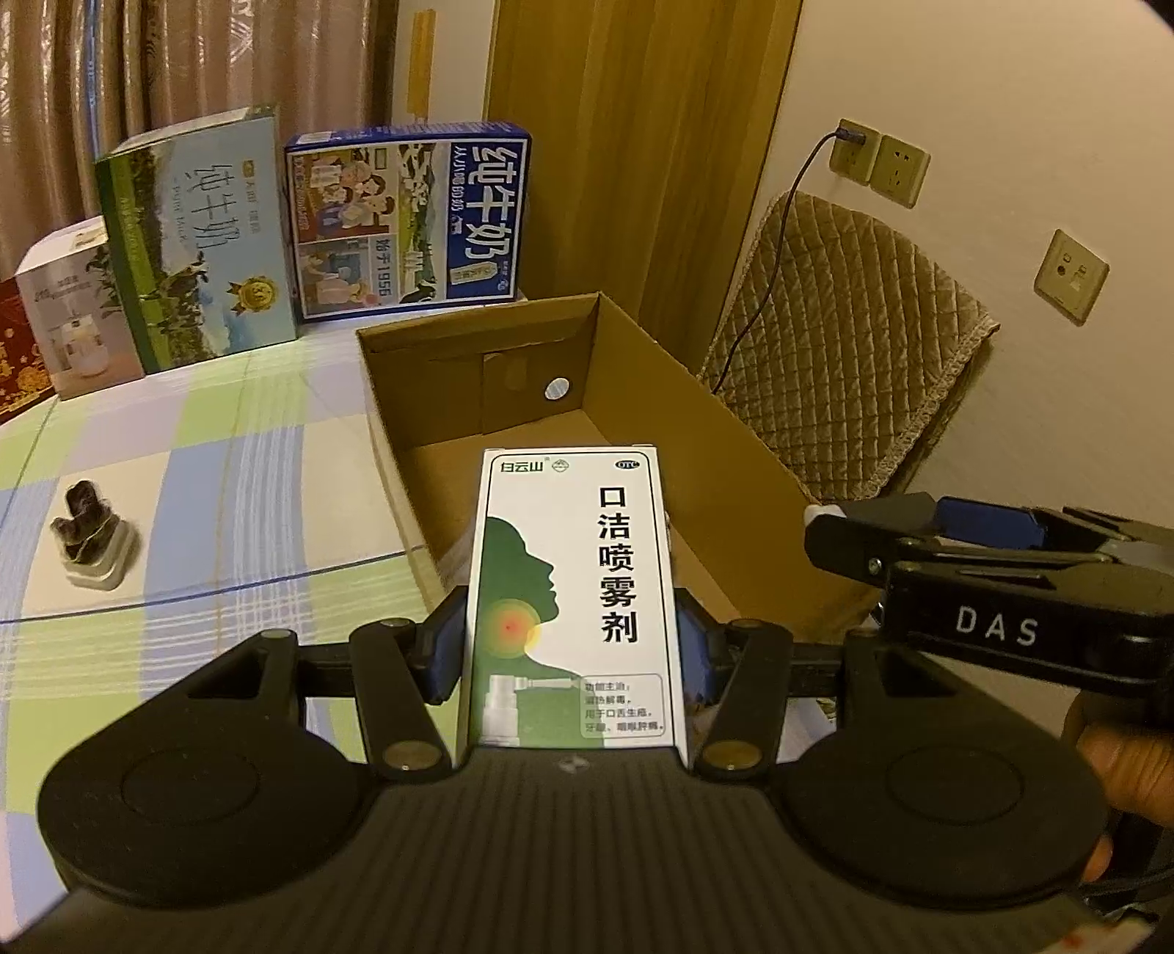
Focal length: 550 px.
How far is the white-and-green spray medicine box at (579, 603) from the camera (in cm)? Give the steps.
Actual size ≈ 4.8 cm
Edges: (469, 603), (674, 603)
Size in pixels = 674 − 469 = 205 px
Distance = focal length × actual size ÷ size in pixels = 550 × 4.8 ÷ 205 = 12.9 cm
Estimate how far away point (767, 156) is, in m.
0.799
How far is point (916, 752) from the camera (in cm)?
5.2
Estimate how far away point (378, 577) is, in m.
0.377
